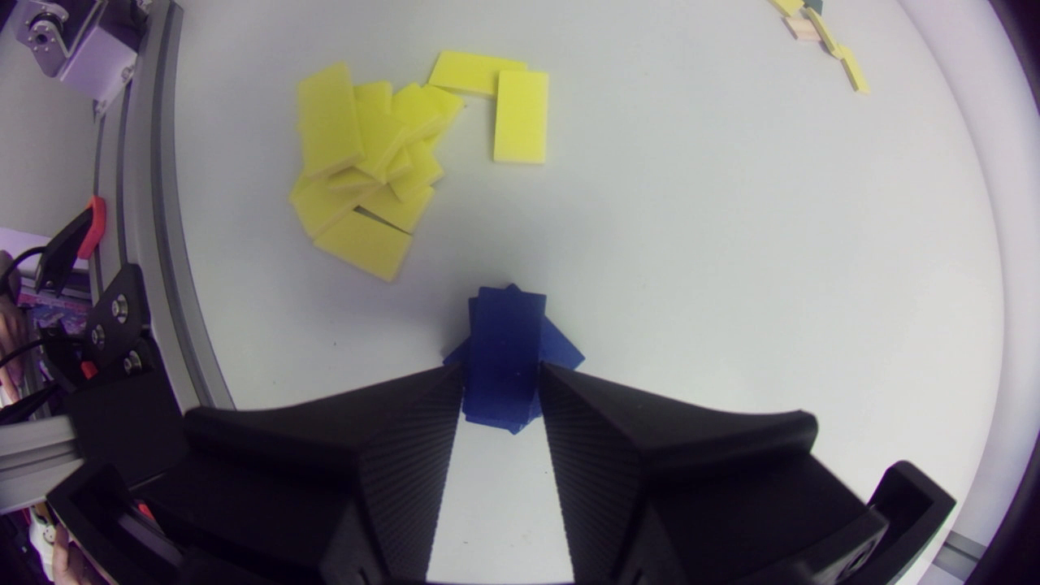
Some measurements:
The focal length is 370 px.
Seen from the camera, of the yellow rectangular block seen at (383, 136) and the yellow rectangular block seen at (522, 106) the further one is the yellow rectangular block seen at (522, 106).
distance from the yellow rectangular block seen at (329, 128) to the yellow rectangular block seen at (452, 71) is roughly 2.8 inches
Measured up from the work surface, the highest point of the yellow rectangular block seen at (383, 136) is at 1.6 inches.
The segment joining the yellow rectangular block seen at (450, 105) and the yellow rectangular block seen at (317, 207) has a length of 2.9 inches.
